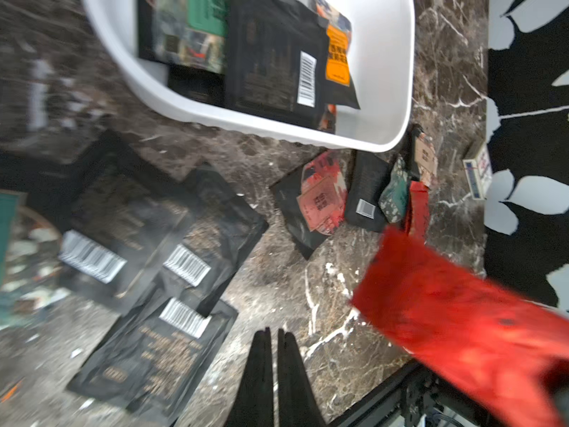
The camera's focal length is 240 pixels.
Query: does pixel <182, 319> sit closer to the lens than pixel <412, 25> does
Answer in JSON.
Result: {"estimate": true}
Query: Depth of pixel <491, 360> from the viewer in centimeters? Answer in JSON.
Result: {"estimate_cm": 10.1}
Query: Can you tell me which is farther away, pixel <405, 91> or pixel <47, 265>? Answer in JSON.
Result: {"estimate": "pixel <405, 91>"}
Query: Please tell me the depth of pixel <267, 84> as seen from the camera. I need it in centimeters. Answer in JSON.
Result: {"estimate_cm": 16.8}
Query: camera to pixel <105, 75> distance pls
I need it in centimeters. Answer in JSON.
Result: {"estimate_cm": 14.8}
